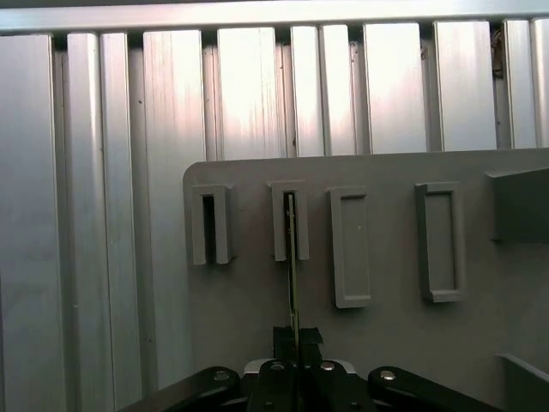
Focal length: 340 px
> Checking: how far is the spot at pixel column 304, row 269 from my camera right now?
17.4 cm
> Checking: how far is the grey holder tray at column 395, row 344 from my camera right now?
17.5 cm
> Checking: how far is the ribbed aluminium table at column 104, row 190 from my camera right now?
18.1 cm
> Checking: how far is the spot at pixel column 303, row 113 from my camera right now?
18.4 cm
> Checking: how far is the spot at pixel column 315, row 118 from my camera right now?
18.3 cm
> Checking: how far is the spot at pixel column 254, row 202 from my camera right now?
17.4 cm
